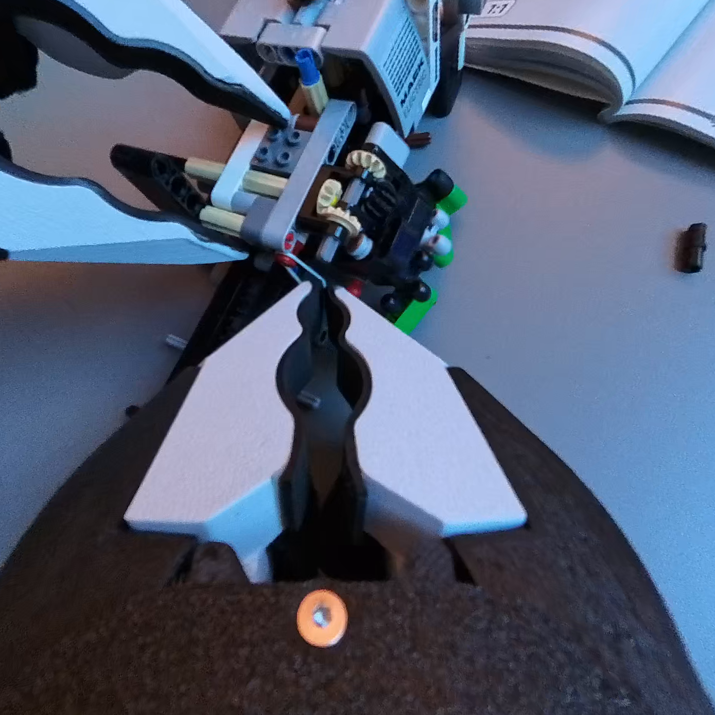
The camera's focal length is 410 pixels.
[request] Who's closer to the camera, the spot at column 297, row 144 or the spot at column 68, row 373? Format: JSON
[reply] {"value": "spot at column 297, row 144"}
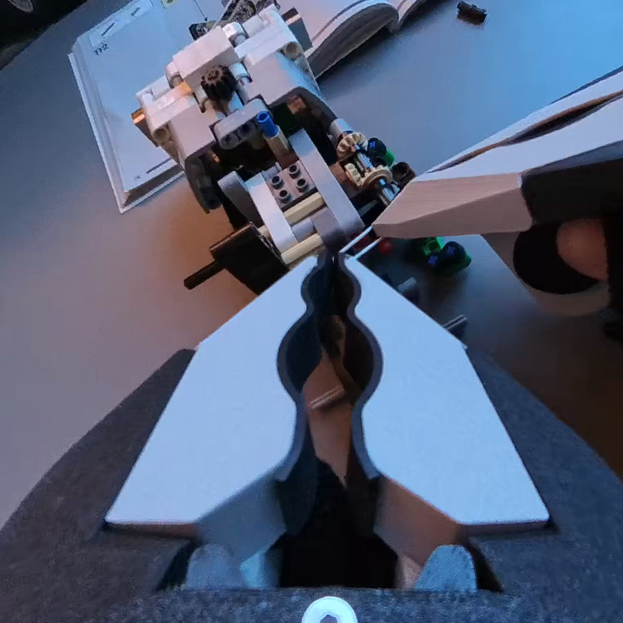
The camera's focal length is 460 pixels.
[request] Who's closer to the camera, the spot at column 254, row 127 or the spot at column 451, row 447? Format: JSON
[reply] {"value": "spot at column 451, row 447"}
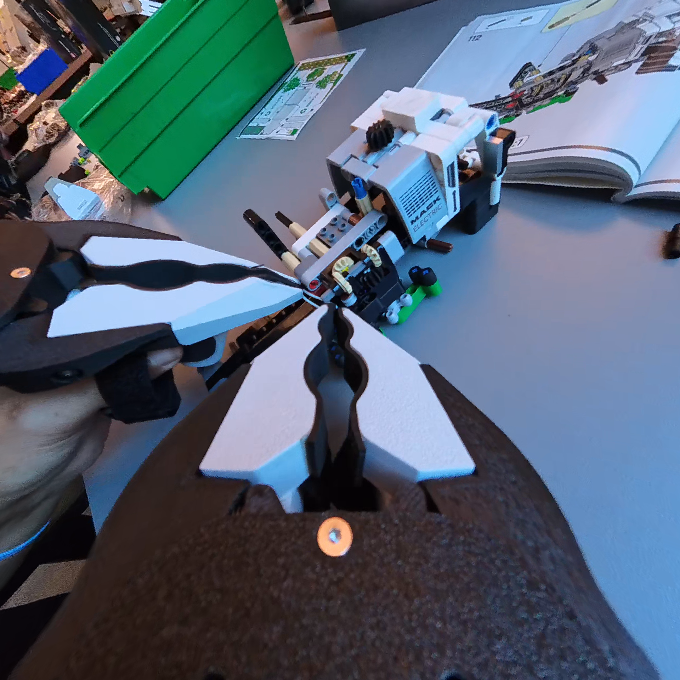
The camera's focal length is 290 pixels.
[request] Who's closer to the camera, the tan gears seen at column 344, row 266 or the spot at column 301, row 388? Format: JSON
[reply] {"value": "spot at column 301, row 388"}
